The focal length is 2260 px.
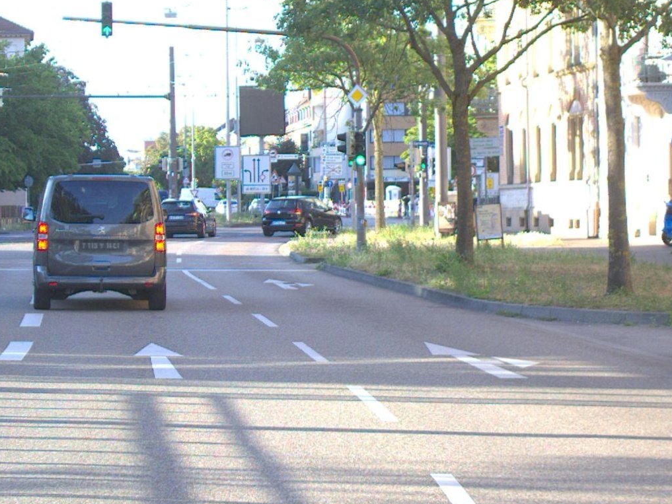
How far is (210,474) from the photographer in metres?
12.8

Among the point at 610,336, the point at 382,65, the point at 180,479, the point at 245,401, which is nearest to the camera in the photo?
the point at 180,479

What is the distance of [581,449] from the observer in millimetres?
14463

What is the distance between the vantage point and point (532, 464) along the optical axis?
13.6 meters

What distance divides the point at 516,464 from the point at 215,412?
146 inches

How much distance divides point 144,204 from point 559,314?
5.74 m

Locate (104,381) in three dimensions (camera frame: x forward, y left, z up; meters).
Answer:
(19.42, 1.99, -1.11)

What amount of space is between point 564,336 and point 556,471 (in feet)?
43.1

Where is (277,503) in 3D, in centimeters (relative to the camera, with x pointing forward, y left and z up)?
(1171, 30, -129)

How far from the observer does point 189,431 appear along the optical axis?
599 inches

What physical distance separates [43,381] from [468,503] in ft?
27.0

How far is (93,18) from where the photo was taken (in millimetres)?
52942

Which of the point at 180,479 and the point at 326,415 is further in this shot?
the point at 326,415

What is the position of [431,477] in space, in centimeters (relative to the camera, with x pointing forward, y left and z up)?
(1287, -54, -127)

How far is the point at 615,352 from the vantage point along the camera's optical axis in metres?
24.0

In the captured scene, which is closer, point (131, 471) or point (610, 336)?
point (131, 471)

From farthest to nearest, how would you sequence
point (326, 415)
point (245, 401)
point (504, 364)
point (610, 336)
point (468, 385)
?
point (610, 336) → point (504, 364) → point (468, 385) → point (245, 401) → point (326, 415)

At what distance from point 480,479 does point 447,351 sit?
1097 centimetres

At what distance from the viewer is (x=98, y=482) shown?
12.5 metres

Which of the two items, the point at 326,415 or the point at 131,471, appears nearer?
the point at 131,471

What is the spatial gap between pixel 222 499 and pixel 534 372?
9.44m

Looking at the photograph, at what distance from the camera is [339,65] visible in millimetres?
54782

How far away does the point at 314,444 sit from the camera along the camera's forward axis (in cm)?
1466
